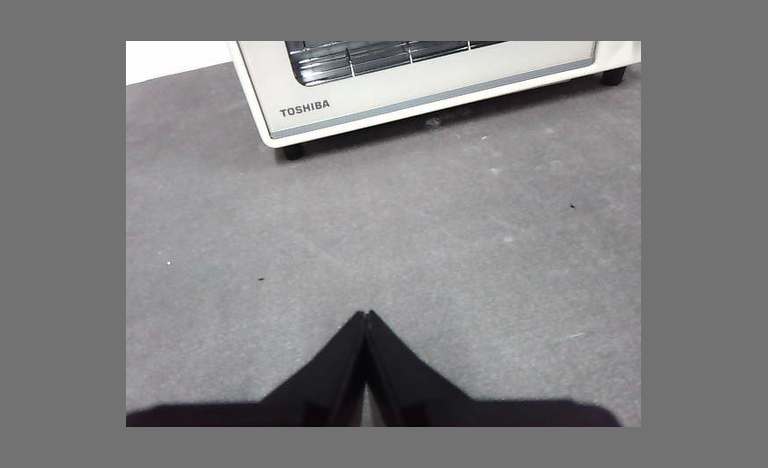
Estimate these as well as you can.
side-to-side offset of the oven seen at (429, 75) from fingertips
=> 54 mm right.
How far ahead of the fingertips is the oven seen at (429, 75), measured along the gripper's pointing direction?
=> Roughly 269 mm.
